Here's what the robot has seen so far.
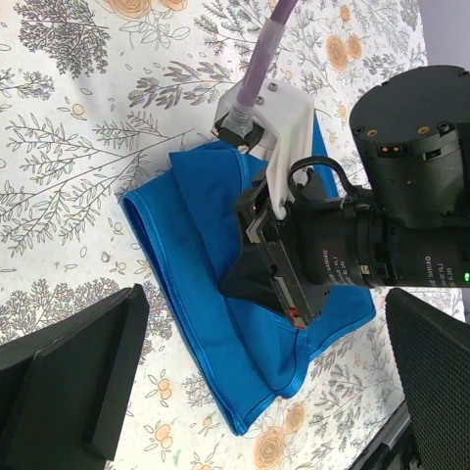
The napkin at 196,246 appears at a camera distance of 341 mm.
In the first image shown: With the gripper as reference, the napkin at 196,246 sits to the left.
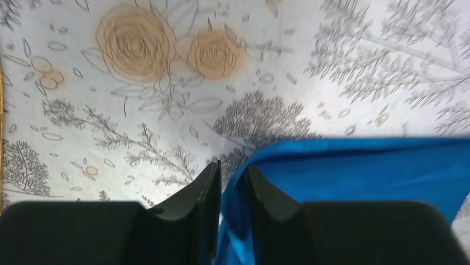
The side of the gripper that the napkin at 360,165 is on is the right.
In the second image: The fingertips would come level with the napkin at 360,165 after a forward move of 12 mm.
